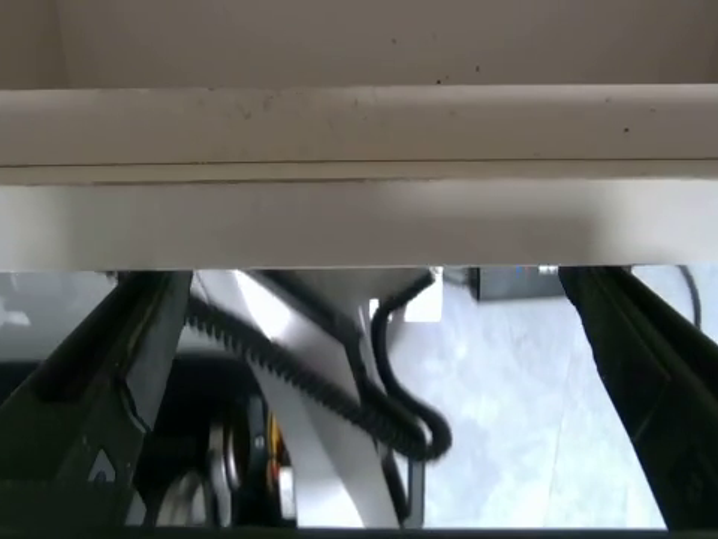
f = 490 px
Between the surface at (356, 430) and the surface at (195, 363), what's the distance? Use a full sentence.
The segment joining the surface at (356, 430) and the surface at (195, 363) has a length of 16.3 centimetres.
Tell me the distance from the camera to the surface at (356, 430). Use a full sentence.
Seen from the camera, the surface at (356, 430) lies at a depth of 45.4 centimetres.
Please compute the straight-line distance between the surface at (269, 322) and the surface at (344, 379). Use a full sentence.
The surface at (269, 322) and the surface at (344, 379) are 8.7 centimetres apart.
How far into the scene is the surface at (231, 404), counting from the camera? Use a full sentence.
Relative to the camera, the surface at (231, 404) sits at a depth of 46.4 centimetres.
distance camera the surface at (349, 415)
Use a full sentence.
Along the camera's viewing axis, the surface at (349, 415) is 45.0 centimetres out.
From this vantage point, how far off is the surface at (195, 363)? Use a full sentence.
In camera coordinates, the surface at (195, 363) has a depth of 45.3 centimetres.
